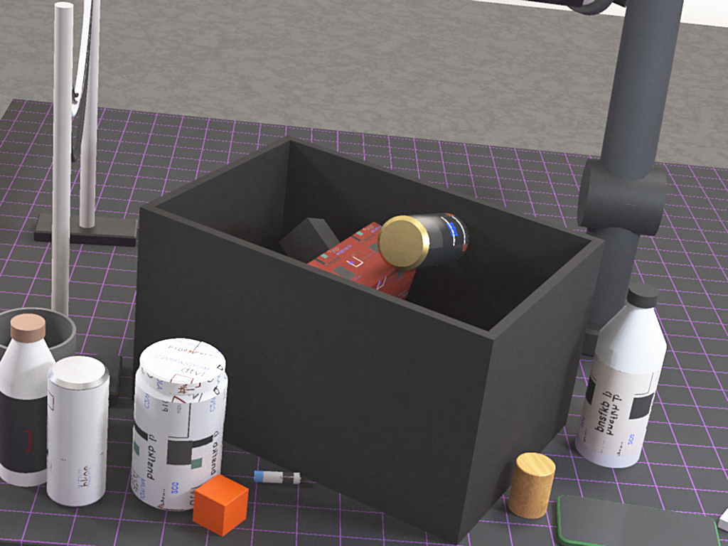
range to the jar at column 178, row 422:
1.22 m.
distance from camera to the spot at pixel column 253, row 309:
1.30 m.
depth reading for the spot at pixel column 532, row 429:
1.37 m.
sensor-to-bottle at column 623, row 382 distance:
1.37 m.
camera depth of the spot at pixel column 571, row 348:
1.40 m.
